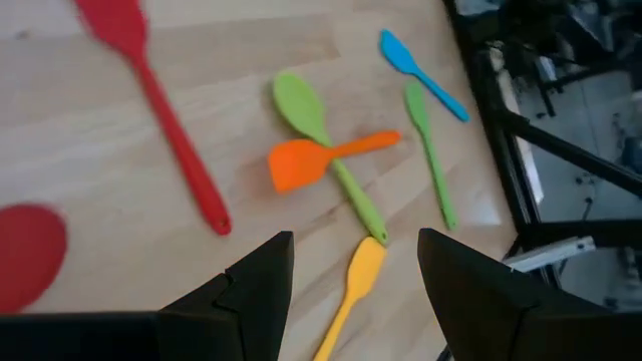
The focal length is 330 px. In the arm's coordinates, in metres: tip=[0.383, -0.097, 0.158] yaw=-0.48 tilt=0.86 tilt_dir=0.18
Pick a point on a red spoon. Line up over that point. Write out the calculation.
Red spoon: pixel (32, 226)
Spot straight below the gripper: (185, 234)
Gap right in the image ≈ -0.081 m
Gap up in the image ≈ 0.005 m
Image right, in the arm's axes = (cos(yaw), sin(yaw)) = (cos(-0.48), sin(-0.48)) = (0.887, -0.462)
Image up, in the arm's axes = (-sin(yaw), cos(yaw)) = (0.462, 0.887)
Move = gap right × image right + gap up × image up = -0.081 × (0.887, -0.462) + 0.005 × (0.462, 0.887) = (-0.070, 0.042) m
Target = tip + move = (0.383, -0.097) + (-0.070, 0.042) = (0.313, -0.055) m
Distance to move = √((-0.070)² + 0.042²) = 0.082 m
Lined up before moving (within 0.02 m)? 0.082 ≥ 0.02, so no
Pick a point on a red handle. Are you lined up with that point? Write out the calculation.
Red handle: pixel (206, 195)
Spot straight below the gripper: (185, 234)
Gap right in the image ≈ 0.012 m
Gap up in the image ≈ 0.027 m
Image right, in the arm's axes = (cos(yaw), sin(yaw)) = (cos(-0.48), sin(-0.48)) = (0.887, -0.462)
Image up, in the arm's axes = (-sin(yaw), cos(yaw)) = (0.462, 0.887)
Move = gap right × image right + gap up × image up = 0.012 × (0.887, -0.462) + 0.027 × (0.462, 0.887) = (0.023, 0.018) m
Target = tip + move = (0.383, -0.097) + (0.023, 0.018) = (0.406, -0.079) m
Distance to move = √(0.023² + 0.018²) = 0.029 m
Lined up (within 0.02 m)? 0.029 ≥ 0.02, so no
